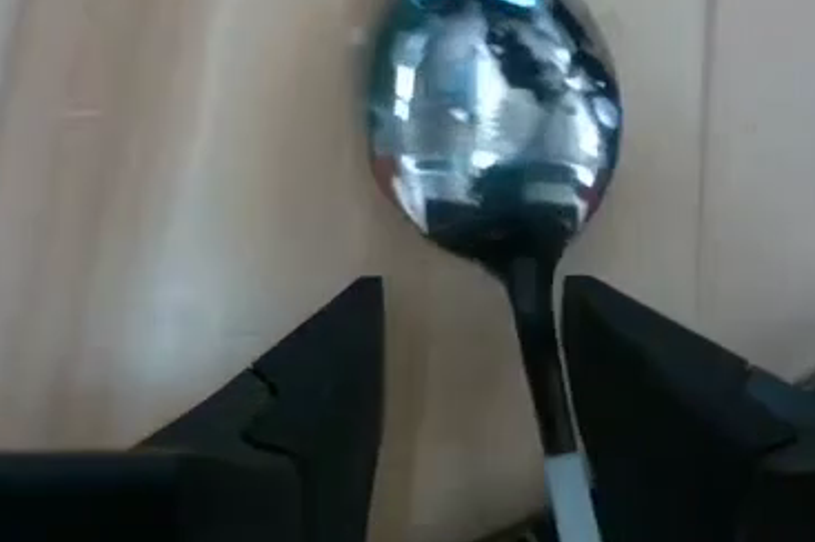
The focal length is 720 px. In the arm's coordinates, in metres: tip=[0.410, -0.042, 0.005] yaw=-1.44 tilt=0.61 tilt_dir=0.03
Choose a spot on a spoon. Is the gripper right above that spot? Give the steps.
Spoon: pixel (494, 87)
Where the gripper would land: (469, 314)
Gap right in the image ≈ 0.001 m
Gap up in the image ≈ 0.031 m
Image right, in the arm's axes = (cos(yaw), sin(yaw)) = (cos(-1.44), sin(-1.44)) = (0.130, -0.991)
Image up, in the arm's axes = (-sin(yaw), cos(yaw)) = (0.991, 0.130)
Move = gap right × image right + gap up × image up = 0.001 × (0.130, -0.991) + 0.031 × (0.991, 0.130) = (0.031, 0.003) m
Goal = tip + move = (0.410, -0.042) + (0.031, 0.003) = (0.441, -0.039) m
Distance to move = √(0.031² + 0.003²) = 0.031 m
Lined up (within 0.02 m)? 0.031 ≥ 0.02, so no
